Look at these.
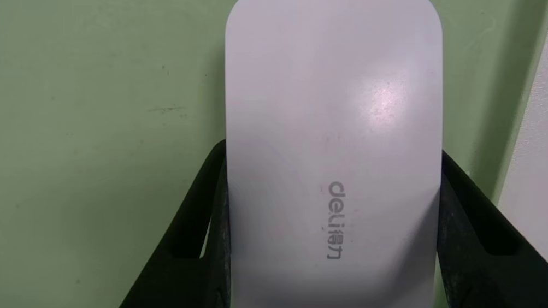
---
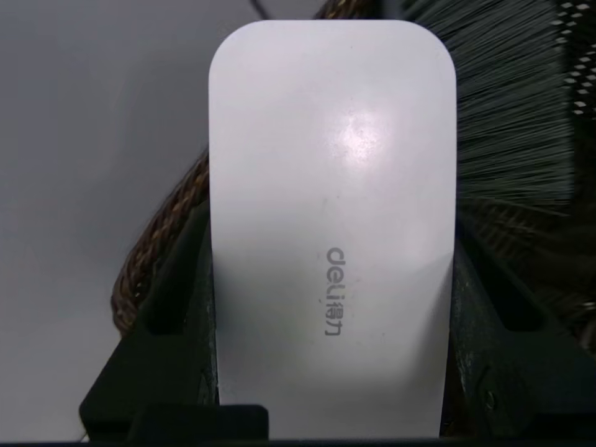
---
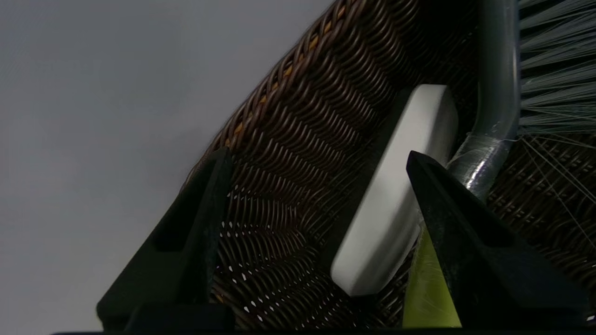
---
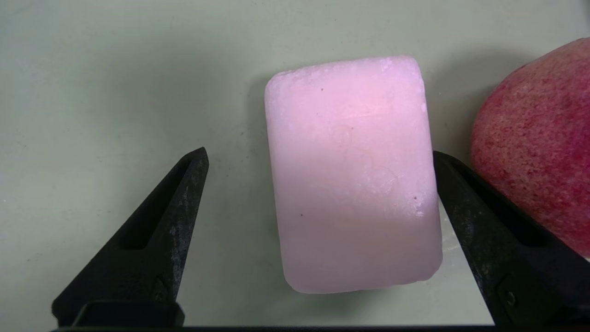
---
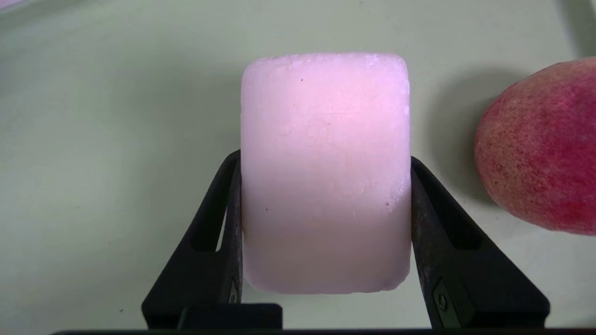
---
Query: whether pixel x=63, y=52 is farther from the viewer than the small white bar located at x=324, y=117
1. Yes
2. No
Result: 1. Yes
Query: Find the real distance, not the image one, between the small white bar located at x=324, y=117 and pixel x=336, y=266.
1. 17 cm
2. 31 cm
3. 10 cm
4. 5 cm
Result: 4. 5 cm
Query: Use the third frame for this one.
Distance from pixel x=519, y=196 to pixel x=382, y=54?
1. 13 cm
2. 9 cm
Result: 1. 13 cm
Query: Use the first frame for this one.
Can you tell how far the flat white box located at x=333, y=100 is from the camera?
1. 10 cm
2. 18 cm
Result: 1. 10 cm
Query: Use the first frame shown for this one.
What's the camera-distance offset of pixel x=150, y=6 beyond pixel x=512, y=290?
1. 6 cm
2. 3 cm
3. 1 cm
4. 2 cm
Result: 1. 6 cm
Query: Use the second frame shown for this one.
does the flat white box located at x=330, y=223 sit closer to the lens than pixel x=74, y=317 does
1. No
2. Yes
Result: 2. Yes
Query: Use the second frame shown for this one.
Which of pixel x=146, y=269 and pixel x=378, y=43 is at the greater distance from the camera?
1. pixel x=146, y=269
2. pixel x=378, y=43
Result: 1. pixel x=146, y=269
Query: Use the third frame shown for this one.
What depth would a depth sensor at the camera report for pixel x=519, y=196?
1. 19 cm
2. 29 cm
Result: 1. 19 cm
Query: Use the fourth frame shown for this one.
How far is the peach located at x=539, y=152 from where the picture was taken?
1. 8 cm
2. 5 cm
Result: 1. 8 cm
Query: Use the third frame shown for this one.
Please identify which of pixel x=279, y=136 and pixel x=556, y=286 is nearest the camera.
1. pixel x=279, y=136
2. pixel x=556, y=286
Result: 2. pixel x=556, y=286
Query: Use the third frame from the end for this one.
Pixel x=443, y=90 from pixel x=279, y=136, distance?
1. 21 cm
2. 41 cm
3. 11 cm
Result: 3. 11 cm
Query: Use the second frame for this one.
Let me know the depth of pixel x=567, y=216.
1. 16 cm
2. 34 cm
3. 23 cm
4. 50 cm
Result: 3. 23 cm
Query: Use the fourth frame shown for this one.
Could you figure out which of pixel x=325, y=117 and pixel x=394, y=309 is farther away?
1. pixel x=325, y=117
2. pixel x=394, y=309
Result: 2. pixel x=394, y=309
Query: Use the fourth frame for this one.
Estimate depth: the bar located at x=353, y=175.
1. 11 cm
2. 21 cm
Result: 1. 11 cm
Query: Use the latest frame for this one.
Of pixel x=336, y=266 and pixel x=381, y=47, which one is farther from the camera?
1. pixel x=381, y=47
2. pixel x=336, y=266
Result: 1. pixel x=381, y=47
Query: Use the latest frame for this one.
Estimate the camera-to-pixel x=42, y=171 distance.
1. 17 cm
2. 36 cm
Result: 1. 17 cm
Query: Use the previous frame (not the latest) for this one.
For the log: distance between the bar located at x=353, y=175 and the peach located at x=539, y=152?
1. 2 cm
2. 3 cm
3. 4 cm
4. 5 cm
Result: 4. 5 cm
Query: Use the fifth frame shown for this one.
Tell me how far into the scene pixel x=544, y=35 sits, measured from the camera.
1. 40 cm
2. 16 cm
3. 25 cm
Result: 2. 16 cm
